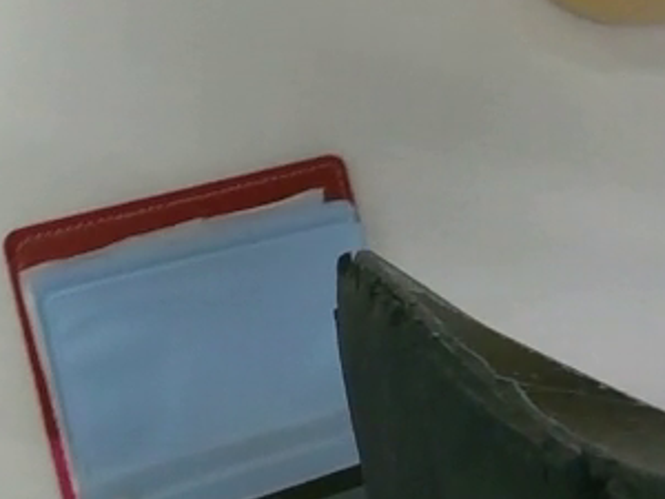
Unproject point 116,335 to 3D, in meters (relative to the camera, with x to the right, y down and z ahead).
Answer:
(-0.060, 0.024, 0.262)

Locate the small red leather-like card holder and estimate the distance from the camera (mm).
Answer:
(198, 358), 271 mm

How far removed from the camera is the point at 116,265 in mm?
263

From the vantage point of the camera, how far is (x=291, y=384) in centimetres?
28.2

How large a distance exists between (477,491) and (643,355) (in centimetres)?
25.9

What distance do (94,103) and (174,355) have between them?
75mm

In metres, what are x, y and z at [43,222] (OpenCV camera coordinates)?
(-0.080, -0.007, 0.257)

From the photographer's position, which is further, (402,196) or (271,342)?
(402,196)

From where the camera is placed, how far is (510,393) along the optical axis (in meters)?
0.096

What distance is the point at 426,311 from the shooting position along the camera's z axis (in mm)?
120

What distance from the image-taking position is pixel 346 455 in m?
0.289

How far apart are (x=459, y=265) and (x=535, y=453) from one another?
23.1 cm

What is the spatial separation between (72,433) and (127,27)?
4.54 inches

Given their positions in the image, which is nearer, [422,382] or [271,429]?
[422,382]

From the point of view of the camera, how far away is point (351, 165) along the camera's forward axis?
298 millimetres

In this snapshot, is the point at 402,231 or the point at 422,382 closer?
the point at 422,382

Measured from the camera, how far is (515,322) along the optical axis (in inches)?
12.63

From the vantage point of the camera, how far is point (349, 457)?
0.948ft
